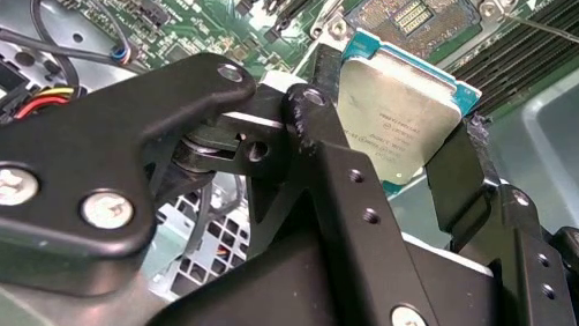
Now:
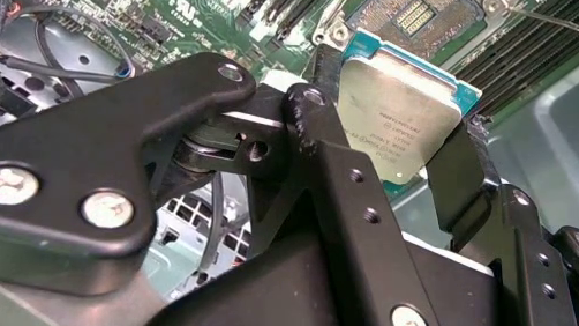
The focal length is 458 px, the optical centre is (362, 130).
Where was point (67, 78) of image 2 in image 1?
[60, 54]
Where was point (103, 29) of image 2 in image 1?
[100, 8]
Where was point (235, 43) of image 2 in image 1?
[234, 31]
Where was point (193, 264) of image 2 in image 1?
[178, 247]
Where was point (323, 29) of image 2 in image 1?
[322, 23]
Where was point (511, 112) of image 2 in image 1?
[499, 116]
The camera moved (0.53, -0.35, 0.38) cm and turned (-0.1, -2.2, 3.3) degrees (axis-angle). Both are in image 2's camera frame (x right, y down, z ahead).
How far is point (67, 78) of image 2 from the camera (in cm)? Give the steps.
Match in image 1: (60, 54)
Lens distortion: small
Without the rotation = (60, 54) rotated by (0.1, 2.2, -3.3) degrees = (81, 72)
Disparity in x = 81 - 67 = 14 px
Pixels from centre = 81 - 362 = -281 px
Depth = (focal length · move right - pixels from centre · move ahead) / disparity = (458 · 0.53 - (-281) · 0.38) / 14 = (242.74 - (-106.78)) / 14 = 349.52 / 14 = 25.0 cm
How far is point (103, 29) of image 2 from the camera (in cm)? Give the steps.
Match in image 1: (100, 8)
Lens distortion: small
Without the rotation = (100, 8) rotated by (0.1, 2.2, -3.3) degrees = (116, 24)
Disparity in x = 116 - 103 = 13 px
Pixels from centre = 116 - 362 = -246 px
Depth = (focal length · move right - pixels from centre · move ahead) / disparity = (458 · 0.53 - (-246) · 0.38) / 13 = (242.74 - (-93.48)) / 13 = 336.22 / 13 = 25.9 cm
